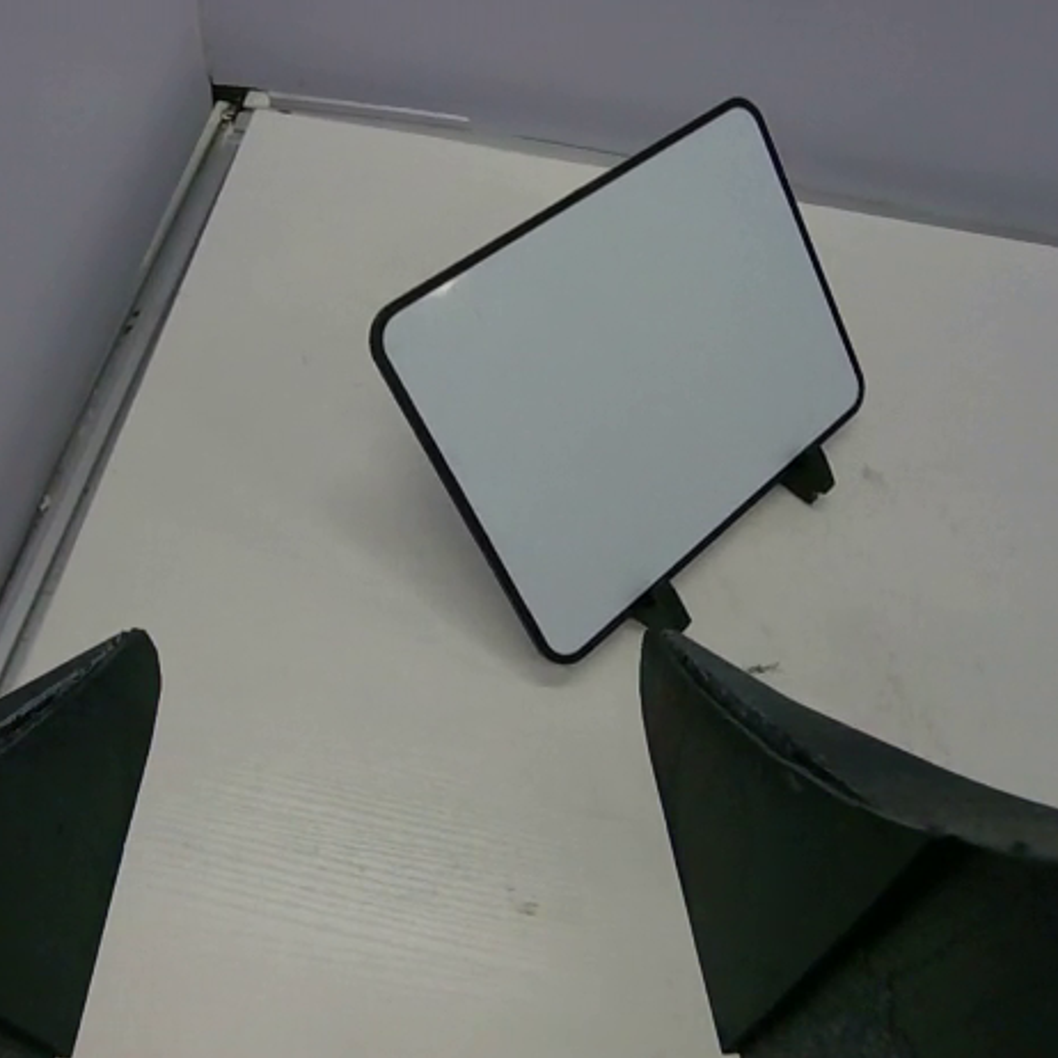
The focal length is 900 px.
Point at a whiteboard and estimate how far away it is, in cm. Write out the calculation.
Location: (624, 369)
Edges: (547, 211), (731, 520)
Size in pixels = √((731 − 547)² + (520 − 211)²) = 360 px
Real size ≈ 20.7 cm
Distance from the camera = focal length × real size / size in pixels = 900 × 20.7 / 360 = 51.8 cm
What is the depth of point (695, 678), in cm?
11.8
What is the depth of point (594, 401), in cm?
47.8
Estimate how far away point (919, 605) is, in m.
0.537
